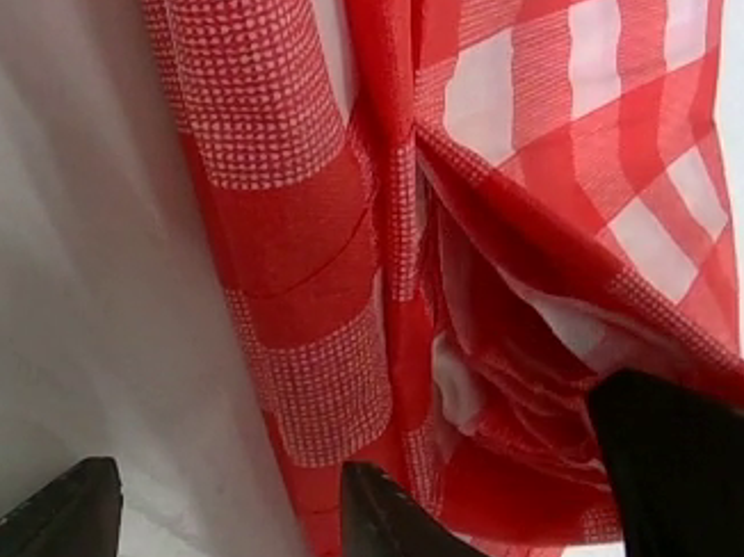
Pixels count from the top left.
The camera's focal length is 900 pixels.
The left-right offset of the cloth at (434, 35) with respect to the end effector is 0.034 m right.
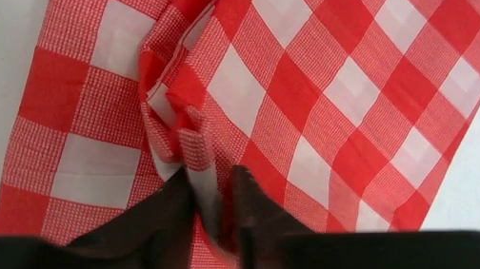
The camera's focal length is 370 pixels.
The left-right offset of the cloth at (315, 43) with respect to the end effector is 0.049 m right.
